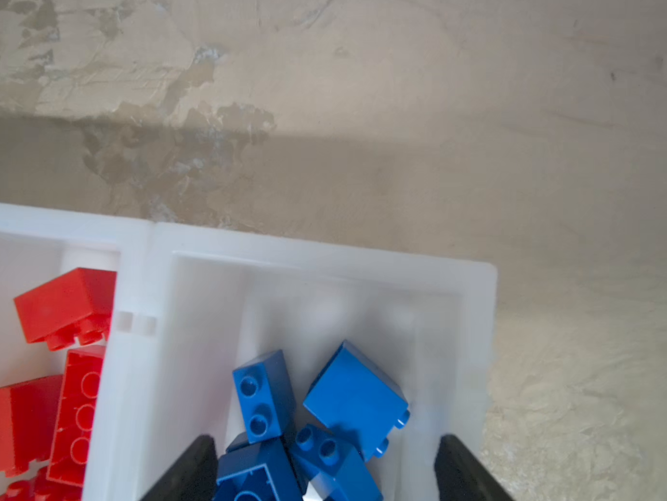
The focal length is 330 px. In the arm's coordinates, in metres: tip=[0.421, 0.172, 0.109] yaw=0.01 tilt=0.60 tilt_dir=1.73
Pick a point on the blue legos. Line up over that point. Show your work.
Blue legos: at (349, 404)
Going straight down, the gripper lands at: (340, 409)
Error right in the picture ≈ 0.005 m
Error up in the picture ≈ 0.002 m
Picture right, in the arm's axes = (cos(yaw), sin(yaw)) = (cos(0.01), sin(0.01)) = (1.000, 0.010)
Picture up, in the arm's axes = (-sin(yaw), cos(yaw)) = (-0.010, 1.000)
Move = error right · picture right + error up · picture up = 0.005 · (1.000, 0.010) + 0.002 · (-0.010, 1.000) = (0.005, 0.002) m
Goal = tip + move = (0.421, 0.172) + (0.005, 0.002) = (0.426, 0.174) m
Length of the move = √(0.005² + 0.002²) = 0.005 m
Already lined up (within 0.02 m)? 0.005 < 0.02, so yes
